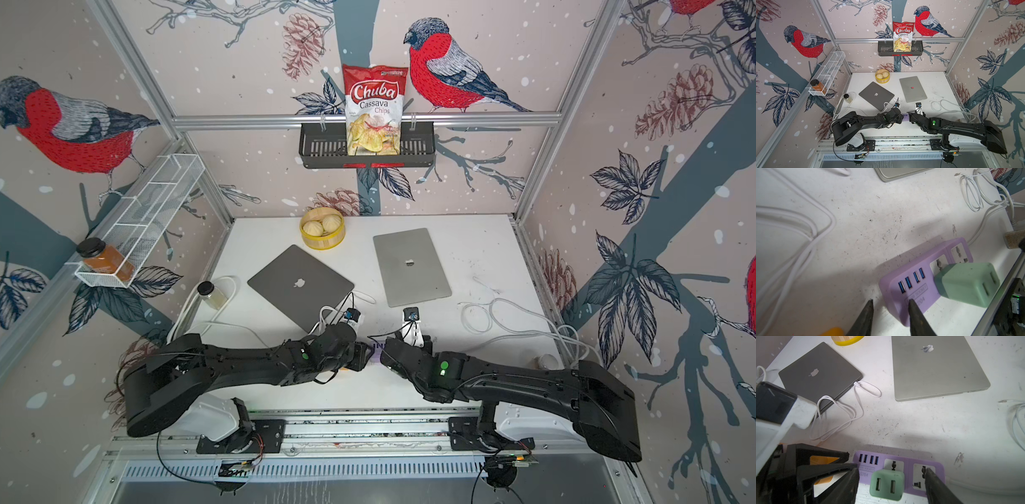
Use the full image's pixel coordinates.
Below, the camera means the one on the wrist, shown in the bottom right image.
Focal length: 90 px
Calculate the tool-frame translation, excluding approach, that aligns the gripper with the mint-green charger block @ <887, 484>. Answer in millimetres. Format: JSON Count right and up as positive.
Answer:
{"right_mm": -5, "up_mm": -33}
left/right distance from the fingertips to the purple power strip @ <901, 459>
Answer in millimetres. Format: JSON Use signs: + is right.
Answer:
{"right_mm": 18}
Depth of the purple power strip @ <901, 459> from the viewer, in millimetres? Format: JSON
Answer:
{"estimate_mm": 163}
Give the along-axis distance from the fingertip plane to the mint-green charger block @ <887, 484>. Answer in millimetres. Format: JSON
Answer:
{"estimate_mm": 9}
